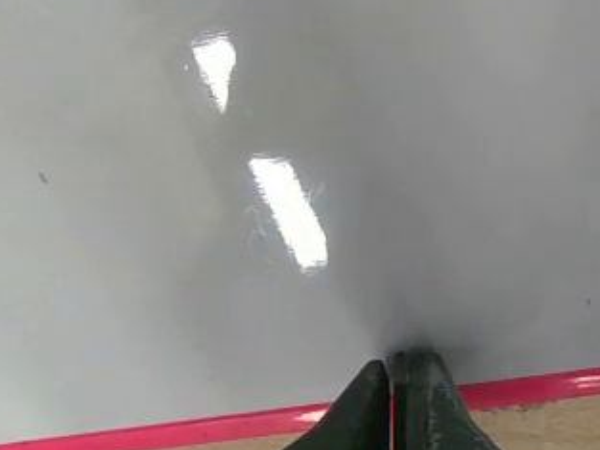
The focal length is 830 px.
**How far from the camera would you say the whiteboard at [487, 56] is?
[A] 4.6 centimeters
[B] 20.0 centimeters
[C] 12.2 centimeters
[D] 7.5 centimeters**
[C]

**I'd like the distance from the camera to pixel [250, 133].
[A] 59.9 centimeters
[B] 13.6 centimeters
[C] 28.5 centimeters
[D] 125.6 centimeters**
[B]

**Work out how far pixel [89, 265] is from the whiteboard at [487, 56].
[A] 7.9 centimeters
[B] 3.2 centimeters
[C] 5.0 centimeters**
[A]

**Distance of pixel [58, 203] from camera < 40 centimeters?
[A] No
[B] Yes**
[B]

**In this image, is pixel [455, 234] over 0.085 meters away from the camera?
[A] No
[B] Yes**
[B]

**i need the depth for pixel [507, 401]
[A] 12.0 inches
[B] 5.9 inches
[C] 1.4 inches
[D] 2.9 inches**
[B]

